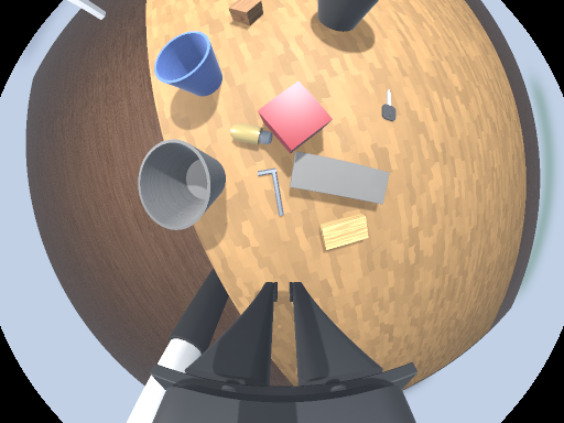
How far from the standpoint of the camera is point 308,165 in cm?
20.6

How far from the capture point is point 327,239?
0.231 m

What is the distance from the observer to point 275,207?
24.2 centimetres

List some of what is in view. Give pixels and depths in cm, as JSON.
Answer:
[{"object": "hex key", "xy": [275, 187], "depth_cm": 23.1}, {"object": "cup", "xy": [179, 183], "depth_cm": 21.6}, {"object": "block", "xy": [344, 230], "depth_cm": 22.9}, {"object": "plug", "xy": [250, 133], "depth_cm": 20.0}]

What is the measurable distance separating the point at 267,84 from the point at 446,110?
0.968ft

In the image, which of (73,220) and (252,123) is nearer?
(252,123)

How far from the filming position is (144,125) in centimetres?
101.8

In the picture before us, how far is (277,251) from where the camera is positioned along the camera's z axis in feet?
0.842

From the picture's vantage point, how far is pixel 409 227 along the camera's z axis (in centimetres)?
24.6

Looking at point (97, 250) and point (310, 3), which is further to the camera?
point (97, 250)

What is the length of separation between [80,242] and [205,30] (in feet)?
8.358

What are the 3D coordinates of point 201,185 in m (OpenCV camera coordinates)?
(-0.107, -0.034, 0.233)

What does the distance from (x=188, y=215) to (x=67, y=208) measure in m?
2.616

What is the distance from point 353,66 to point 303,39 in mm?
80

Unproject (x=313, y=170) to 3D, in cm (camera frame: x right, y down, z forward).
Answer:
(3.5, -4.6, 20.7)

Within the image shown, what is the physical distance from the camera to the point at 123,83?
91.7cm

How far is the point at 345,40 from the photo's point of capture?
0.600 ft

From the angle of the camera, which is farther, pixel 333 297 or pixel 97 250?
pixel 97 250
